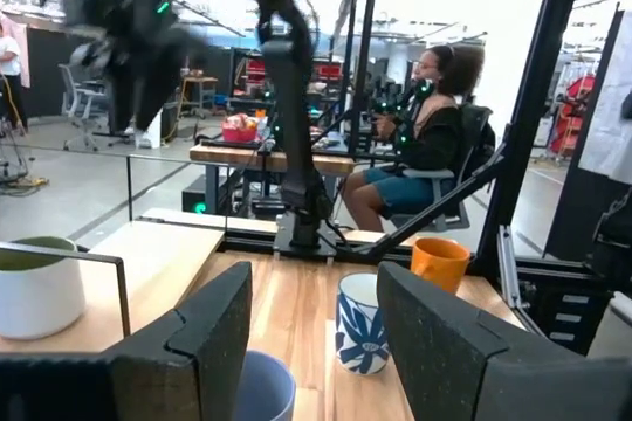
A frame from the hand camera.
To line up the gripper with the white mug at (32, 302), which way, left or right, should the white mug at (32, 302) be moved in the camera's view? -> right
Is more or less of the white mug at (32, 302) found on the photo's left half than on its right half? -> more
